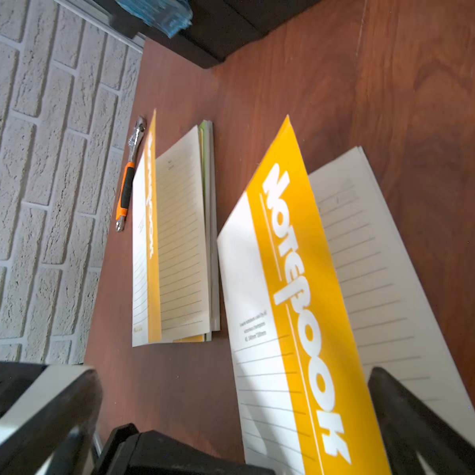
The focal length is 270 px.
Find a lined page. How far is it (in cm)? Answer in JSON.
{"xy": [183, 278], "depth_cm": 26.2}
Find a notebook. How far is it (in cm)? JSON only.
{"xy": [175, 304], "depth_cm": 26.3}
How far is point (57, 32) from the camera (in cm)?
54.9
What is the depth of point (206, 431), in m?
0.227
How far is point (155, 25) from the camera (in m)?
0.241
